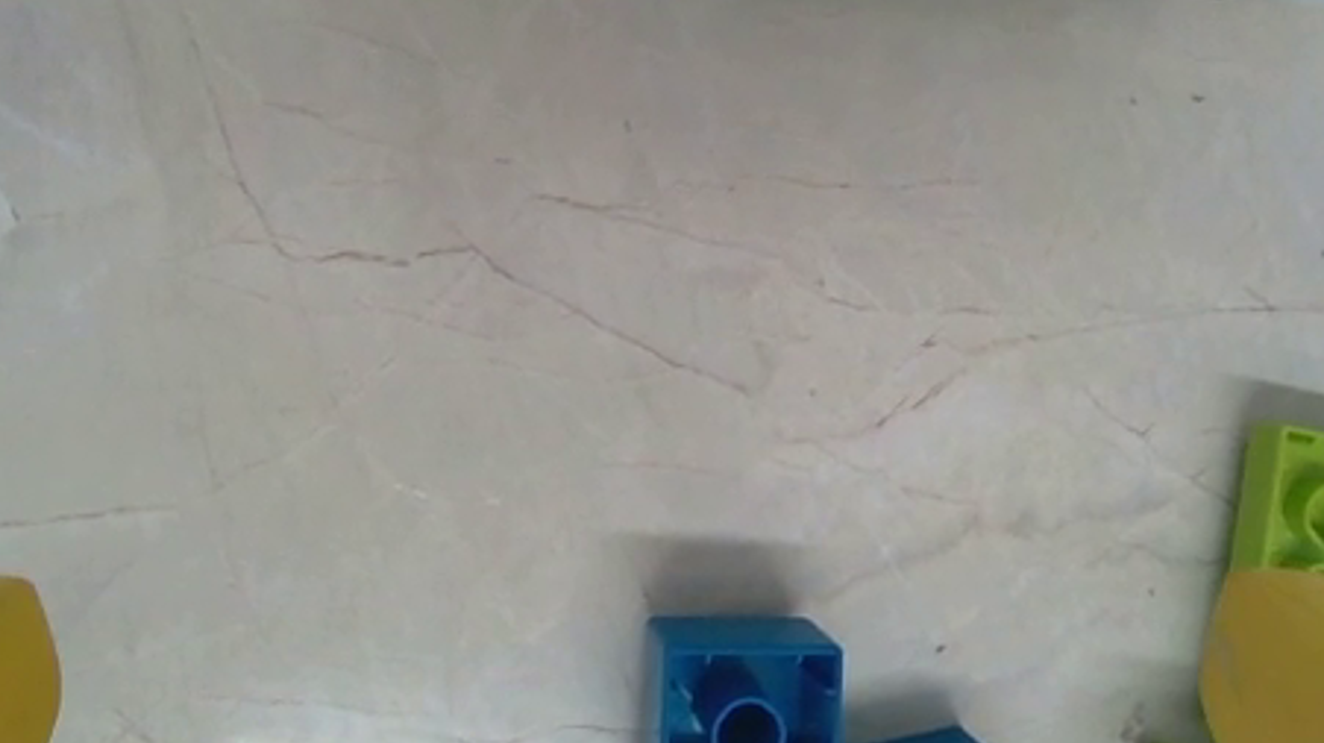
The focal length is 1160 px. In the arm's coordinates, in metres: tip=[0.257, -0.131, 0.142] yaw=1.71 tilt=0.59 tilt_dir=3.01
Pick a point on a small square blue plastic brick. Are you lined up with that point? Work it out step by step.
Small square blue plastic brick: at (741, 688)
Going straight down, the gripper lands at: (502, 463)
Error right in the picture ≈ 0.039 m
Error up in the picture ≈ -0.038 m
Picture right, in the arm's axes = (cos(yaw), sin(yaw)) = (cos(1.71), sin(1.71)) = (-0.139, 0.990)
Picture up, in the arm's axes = (-sin(yaw), cos(yaw)) = (-0.990, -0.139)
Move = error right * picture right + error up * picture up = 0.039 * (-0.139, 0.990) + (-0.038) * (-0.990, -0.139) = (0.032, 0.044) m
New position = tip + move = (0.257, -0.131) + (0.032, 0.044) = (0.289, -0.087) m
Distance to move = sqrt(0.032^2 + 0.044^2) = 0.054 m
Lined up (within 0.02 m)? 0.054 >= 0.02, so no
